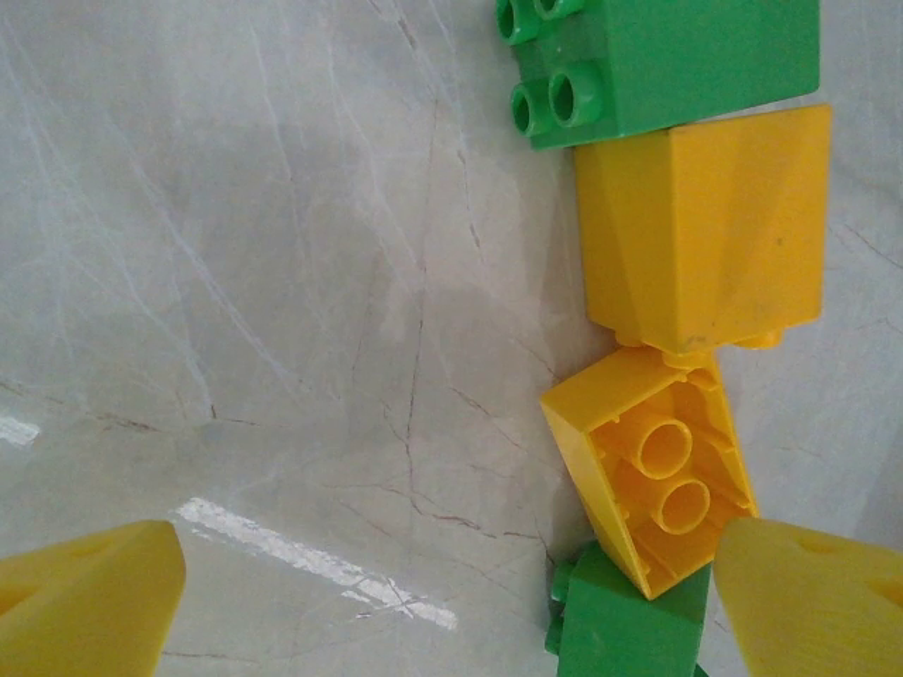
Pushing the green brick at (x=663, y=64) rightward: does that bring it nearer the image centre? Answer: no
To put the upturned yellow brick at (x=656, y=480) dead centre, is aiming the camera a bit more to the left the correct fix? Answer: no
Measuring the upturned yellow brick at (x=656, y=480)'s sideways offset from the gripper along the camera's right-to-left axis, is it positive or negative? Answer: negative
